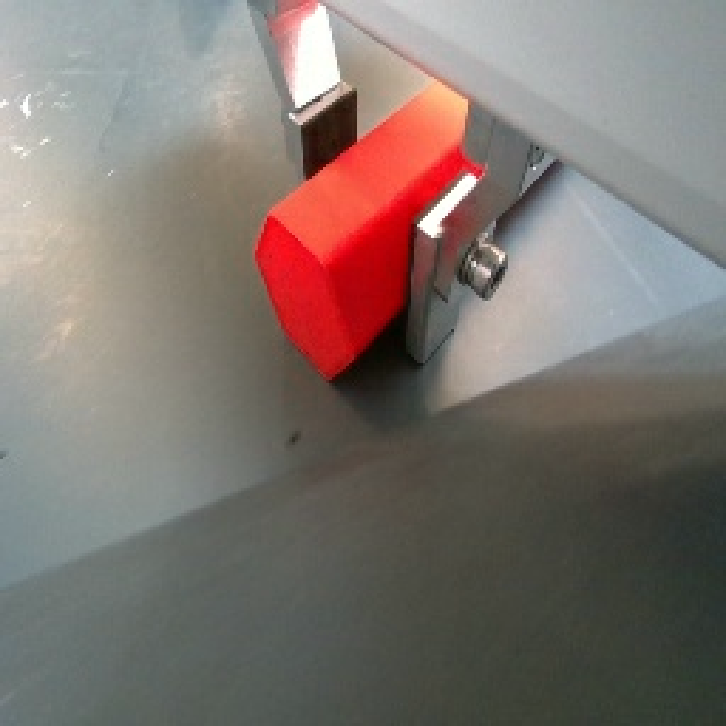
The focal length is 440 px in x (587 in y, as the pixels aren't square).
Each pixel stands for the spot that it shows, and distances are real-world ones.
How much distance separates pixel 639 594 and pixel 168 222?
0.165 metres

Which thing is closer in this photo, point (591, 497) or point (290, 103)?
point (591, 497)

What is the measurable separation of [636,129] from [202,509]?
10.1 cm

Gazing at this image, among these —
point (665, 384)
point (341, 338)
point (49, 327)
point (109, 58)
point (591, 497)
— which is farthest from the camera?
point (109, 58)

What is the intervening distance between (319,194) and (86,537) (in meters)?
0.090

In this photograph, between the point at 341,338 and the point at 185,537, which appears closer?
the point at 185,537

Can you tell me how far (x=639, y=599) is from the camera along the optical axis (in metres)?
0.045

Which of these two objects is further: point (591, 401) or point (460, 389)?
point (460, 389)

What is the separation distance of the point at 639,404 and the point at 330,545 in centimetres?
6.5

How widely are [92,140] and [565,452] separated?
20.2 centimetres

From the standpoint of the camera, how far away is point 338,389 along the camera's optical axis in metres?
0.133

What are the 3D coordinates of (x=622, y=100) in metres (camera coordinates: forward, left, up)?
(0.061, -0.037, 0.027)

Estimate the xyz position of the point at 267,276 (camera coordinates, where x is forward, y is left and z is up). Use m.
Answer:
(0.135, 0.026, 0.020)

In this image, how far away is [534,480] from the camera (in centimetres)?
7.2

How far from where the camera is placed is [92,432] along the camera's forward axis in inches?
4.89

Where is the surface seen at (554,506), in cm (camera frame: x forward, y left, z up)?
(6.3, -2.9, -1.5)

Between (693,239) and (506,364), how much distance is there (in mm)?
78

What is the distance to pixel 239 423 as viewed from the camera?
0.127 metres

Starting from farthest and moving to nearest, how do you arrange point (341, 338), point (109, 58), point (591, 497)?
1. point (109, 58)
2. point (341, 338)
3. point (591, 497)

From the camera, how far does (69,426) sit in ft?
0.409

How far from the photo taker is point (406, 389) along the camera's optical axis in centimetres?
13.3

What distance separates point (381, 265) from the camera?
0.119m

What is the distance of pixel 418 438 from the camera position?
0.370ft
